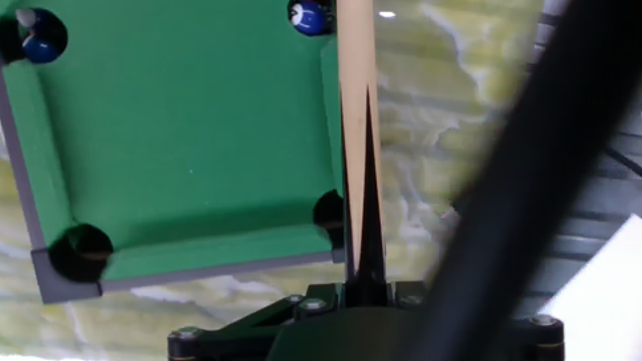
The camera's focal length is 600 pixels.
Query: The blue ball at column 307, row 13 — how wide is it in reality in centimetres?
Result: ~2.4 cm
